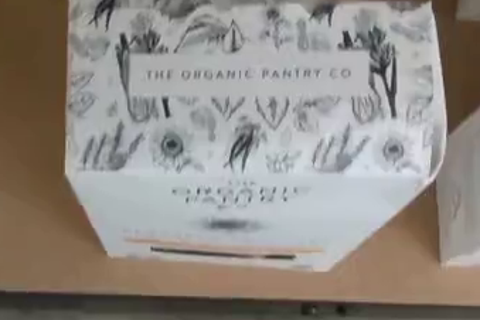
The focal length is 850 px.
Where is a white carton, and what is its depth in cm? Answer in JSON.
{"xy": [247, 130], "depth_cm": 27.6}
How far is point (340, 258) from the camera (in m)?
0.419
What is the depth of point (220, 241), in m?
0.379
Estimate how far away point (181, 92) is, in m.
0.278
